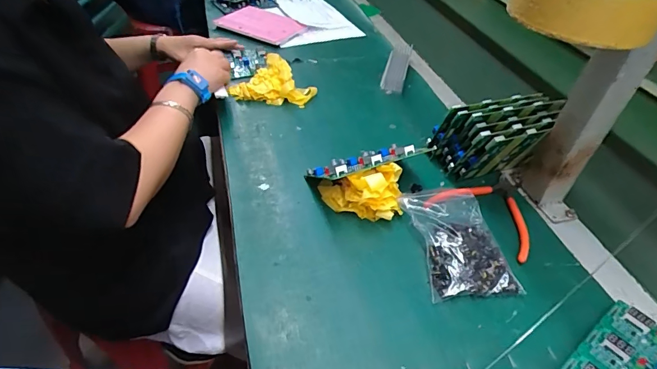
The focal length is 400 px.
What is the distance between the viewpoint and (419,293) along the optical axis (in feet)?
1.414

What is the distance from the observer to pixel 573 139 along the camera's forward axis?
0.465 m

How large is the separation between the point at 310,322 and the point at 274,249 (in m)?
0.096

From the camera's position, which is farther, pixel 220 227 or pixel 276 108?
pixel 220 227

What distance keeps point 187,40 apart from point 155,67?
0.103 m

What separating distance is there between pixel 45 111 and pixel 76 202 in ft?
0.362

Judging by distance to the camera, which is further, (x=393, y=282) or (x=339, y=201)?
(x=339, y=201)

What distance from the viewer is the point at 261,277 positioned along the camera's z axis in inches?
17.03

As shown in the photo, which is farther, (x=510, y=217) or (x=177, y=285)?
(x=177, y=285)

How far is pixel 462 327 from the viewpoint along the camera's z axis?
409mm

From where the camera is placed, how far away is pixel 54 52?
0.484m

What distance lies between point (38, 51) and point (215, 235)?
396mm

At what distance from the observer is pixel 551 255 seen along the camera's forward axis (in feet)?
1.585

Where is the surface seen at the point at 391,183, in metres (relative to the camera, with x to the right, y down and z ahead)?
(0.078, -0.002, 0.491)

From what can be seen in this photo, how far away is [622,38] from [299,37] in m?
0.658

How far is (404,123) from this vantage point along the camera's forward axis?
66.3 cm

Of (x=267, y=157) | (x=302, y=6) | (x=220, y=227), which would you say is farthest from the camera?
(x=302, y=6)

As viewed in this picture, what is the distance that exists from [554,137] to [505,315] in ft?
0.742

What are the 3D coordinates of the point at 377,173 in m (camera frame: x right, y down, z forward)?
(0.060, -0.014, 0.484)

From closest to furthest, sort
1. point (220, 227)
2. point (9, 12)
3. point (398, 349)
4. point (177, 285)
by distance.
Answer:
point (398, 349) < point (9, 12) < point (177, 285) < point (220, 227)

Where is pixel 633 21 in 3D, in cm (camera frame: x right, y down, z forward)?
(24.3, -13.0, 31.7)

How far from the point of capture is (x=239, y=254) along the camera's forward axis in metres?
0.452

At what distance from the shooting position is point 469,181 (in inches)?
22.42
